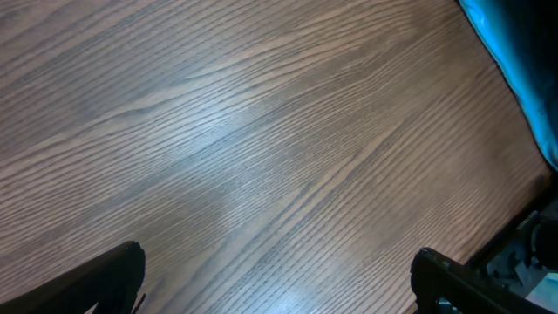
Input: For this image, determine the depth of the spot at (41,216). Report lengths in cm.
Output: 25 cm
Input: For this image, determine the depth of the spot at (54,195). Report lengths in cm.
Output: 25 cm
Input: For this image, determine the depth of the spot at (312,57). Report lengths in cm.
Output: 34 cm
